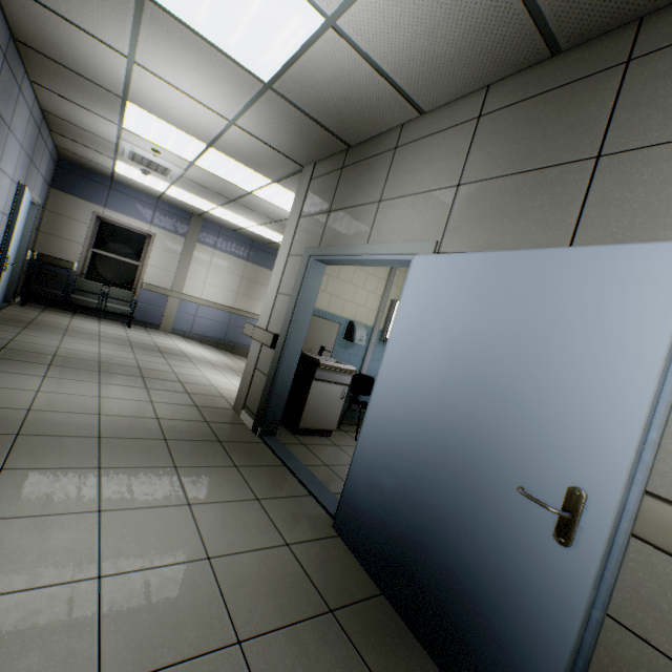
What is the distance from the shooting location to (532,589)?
132cm

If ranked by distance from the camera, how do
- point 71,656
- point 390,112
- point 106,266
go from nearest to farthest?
1. point 71,656
2. point 390,112
3. point 106,266

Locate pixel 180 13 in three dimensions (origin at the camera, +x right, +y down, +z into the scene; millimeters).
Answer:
(-1143, -2367, 2463)

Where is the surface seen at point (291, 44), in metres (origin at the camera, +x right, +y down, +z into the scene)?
(-0.33, -2.12, 2.45)

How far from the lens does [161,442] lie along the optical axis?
2963 mm

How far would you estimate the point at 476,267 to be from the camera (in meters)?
1.91

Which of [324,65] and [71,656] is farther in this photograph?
[324,65]

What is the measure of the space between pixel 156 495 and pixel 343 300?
10.9 feet

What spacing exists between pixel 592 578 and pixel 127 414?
12.0ft

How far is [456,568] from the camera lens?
5.23ft

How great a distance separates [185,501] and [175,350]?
5.50 meters

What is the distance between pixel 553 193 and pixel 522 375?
3.38 feet

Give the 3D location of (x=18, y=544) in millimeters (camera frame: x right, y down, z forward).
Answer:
(-1495, 981, 1581)

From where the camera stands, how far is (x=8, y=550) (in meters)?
1.54

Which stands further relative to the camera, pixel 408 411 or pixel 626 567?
pixel 408 411

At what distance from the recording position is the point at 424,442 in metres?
1.92

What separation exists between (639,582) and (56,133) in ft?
29.1

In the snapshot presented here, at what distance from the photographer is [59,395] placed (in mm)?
3299

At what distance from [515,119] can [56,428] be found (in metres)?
3.99

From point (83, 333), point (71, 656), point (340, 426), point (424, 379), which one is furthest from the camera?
point (83, 333)

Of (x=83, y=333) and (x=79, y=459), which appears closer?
(x=79, y=459)

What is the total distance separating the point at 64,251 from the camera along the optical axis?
777 cm

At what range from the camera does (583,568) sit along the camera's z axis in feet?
3.97
